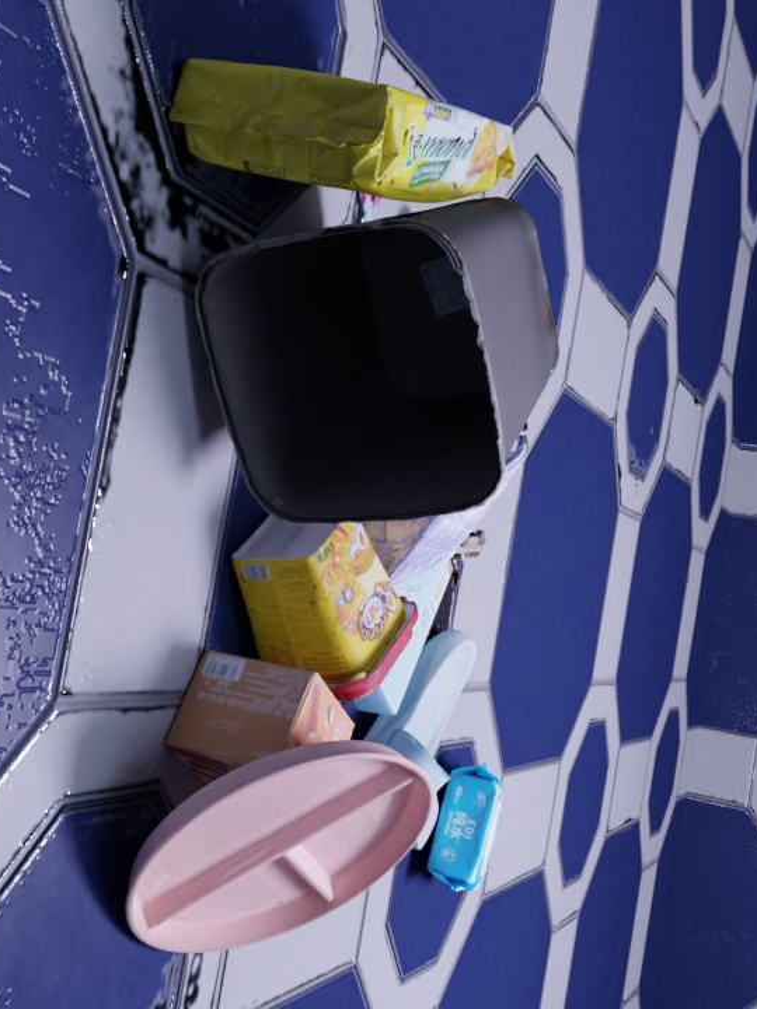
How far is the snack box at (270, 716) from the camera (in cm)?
93.8
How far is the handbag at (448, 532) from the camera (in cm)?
106.6
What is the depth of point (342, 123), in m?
0.85
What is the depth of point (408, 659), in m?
1.16
